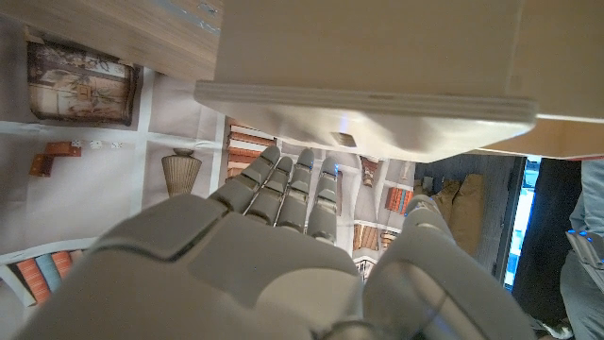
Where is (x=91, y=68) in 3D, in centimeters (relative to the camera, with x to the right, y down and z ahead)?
(-39.0, -18.2, 38.1)

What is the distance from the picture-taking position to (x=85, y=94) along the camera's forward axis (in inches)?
14.95

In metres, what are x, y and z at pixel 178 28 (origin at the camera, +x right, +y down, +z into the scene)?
(-0.162, -0.175, 0.268)

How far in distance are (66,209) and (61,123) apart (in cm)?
14.4

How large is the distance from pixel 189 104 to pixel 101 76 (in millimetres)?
146

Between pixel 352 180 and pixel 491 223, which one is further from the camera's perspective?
pixel 491 223

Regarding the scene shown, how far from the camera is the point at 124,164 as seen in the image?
0.429 metres

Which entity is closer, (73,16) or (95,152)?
(73,16)

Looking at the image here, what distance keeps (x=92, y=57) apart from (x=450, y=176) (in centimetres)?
285.1

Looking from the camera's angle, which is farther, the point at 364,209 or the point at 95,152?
the point at 364,209

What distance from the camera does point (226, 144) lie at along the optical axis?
54.6 cm

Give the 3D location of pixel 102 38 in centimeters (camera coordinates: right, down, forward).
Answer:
(-32.1, -20.2, 33.1)

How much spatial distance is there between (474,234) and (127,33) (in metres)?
2.787

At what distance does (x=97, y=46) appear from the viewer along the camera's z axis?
36.3 cm

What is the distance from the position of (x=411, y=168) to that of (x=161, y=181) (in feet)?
3.863

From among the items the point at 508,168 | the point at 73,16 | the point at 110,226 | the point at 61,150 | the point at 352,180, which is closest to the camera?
the point at 73,16

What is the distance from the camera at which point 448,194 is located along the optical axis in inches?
85.52

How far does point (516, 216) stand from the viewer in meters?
2.048

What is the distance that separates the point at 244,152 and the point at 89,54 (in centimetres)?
33.1

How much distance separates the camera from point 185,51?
325 mm

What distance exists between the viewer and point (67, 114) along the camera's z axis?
370 mm

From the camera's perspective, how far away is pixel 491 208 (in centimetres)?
216.3

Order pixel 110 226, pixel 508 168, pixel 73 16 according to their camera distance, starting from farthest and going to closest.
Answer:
1. pixel 508 168
2. pixel 110 226
3. pixel 73 16
